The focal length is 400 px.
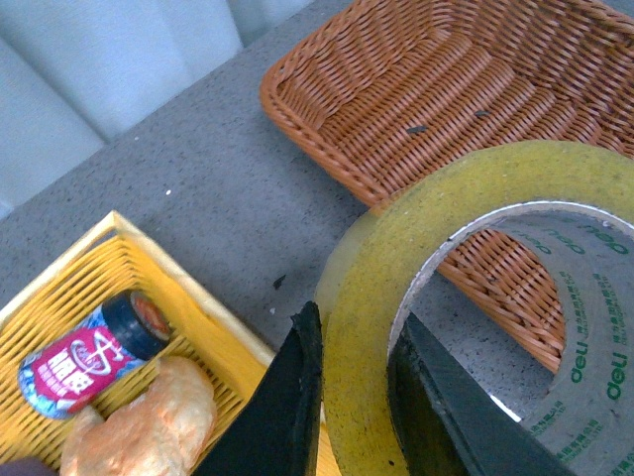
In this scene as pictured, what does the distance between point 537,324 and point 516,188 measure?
15.5 centimetres

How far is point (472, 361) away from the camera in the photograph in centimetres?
26.8

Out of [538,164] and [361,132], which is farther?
[361,132]

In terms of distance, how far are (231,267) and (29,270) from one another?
16.9 centimetres

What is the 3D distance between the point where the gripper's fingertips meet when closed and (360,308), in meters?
0.017

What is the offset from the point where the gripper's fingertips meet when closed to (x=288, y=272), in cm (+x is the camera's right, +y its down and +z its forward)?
(-3.2, 0.3, 20.1)

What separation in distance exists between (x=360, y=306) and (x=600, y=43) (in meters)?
0.338

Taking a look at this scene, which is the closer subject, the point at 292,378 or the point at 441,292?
the point at 292,378

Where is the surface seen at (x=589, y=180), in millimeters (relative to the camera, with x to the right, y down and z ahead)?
(63, -15, 91)

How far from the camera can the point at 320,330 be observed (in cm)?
8.7

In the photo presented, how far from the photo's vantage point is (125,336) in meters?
0.236

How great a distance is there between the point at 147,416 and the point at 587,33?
0.406 metres

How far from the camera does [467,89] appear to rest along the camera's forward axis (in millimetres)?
341

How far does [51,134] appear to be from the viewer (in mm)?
319

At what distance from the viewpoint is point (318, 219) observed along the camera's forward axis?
1.043 feet

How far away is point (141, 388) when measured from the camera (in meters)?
0.268

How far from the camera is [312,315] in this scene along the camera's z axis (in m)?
0.090

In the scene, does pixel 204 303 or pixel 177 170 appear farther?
pixel 177 170

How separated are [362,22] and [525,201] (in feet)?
0.933

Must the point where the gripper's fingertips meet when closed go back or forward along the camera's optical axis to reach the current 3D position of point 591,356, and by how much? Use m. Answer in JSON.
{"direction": "forward", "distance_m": 0.022}

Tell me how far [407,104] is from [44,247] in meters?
0.330

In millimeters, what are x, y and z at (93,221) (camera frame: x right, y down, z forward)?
(-189, -19, 332)

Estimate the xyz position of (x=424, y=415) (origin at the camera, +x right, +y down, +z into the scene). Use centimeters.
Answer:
(2.0, 3.1, 7.2)

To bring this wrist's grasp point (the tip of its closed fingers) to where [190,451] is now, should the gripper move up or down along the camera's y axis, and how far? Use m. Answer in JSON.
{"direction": "down", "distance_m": 0.098}

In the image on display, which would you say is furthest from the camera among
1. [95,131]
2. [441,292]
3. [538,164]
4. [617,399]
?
[95,131]

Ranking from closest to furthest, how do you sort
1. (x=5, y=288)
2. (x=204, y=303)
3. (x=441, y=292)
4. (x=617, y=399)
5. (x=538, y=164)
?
(x=538, y=164), (x=617, y=399), (x=204, y=303), (x=441, y=292), (x=5, y=288)

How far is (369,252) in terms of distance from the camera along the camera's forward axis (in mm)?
87
